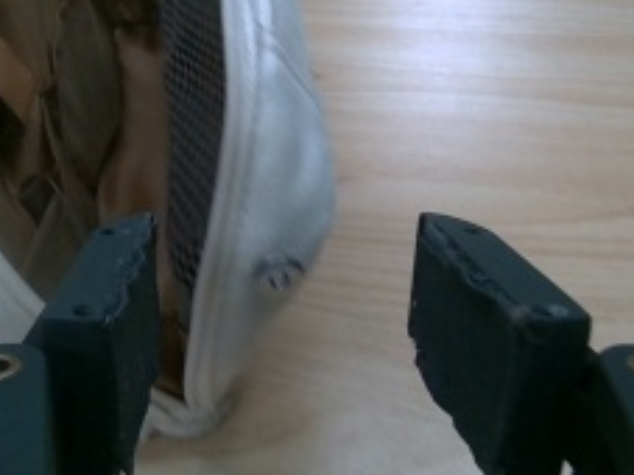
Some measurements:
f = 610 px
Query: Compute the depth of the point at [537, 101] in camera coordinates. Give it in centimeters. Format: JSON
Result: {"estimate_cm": 27.2}
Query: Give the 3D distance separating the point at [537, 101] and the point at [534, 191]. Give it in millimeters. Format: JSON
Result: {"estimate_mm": 51}
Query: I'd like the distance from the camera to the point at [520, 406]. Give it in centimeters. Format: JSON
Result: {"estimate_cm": 7.6}
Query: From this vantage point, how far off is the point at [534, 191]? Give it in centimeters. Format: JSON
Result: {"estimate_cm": 24.2}
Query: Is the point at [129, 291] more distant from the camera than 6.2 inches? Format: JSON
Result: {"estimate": false}
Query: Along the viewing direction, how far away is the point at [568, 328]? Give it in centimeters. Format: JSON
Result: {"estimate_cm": 7.3}
